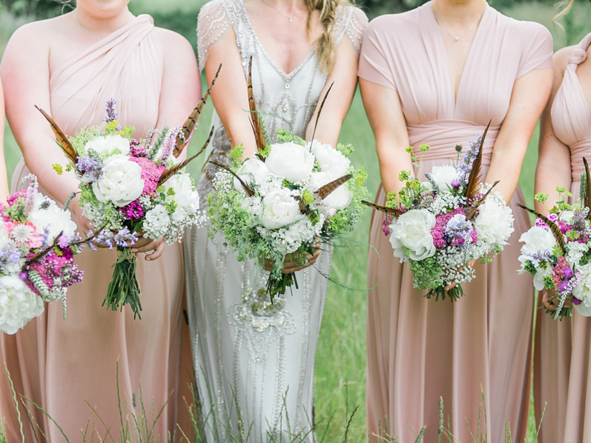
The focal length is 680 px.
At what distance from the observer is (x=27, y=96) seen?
10.8 feet

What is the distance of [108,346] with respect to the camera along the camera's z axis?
3.50 m

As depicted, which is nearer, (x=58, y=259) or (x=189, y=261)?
(x=58, y=259)

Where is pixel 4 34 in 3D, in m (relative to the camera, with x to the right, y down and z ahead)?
(-3.99, -2.57, 9.35)

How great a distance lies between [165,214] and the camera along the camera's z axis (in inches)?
110

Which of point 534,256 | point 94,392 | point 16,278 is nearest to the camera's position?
point 16,278

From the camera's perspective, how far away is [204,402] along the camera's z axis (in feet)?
12.0

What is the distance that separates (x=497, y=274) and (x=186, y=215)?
65.8 inches

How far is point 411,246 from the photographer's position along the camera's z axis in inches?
114

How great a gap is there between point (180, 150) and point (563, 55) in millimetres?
2127

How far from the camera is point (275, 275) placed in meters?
2.76

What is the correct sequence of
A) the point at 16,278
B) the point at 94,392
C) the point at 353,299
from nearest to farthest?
the point at 16,278
the point at 94,392
the point at 353,299

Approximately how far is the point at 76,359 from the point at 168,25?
8317mm

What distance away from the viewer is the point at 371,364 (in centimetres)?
380

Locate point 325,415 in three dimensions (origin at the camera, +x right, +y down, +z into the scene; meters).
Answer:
(0.20, 1.33, 4.70)

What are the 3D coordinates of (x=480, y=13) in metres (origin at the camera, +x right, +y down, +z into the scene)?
(0.96, -1.08, 3.56)

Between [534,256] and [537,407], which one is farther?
[537,407]

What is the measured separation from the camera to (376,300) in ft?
12.2

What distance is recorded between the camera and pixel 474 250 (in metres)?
2.94

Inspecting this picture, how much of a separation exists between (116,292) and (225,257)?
26.5 inches

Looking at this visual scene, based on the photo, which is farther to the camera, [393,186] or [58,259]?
[393,186]

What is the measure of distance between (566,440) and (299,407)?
1.33 meters

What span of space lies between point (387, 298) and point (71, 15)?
2.21 metres
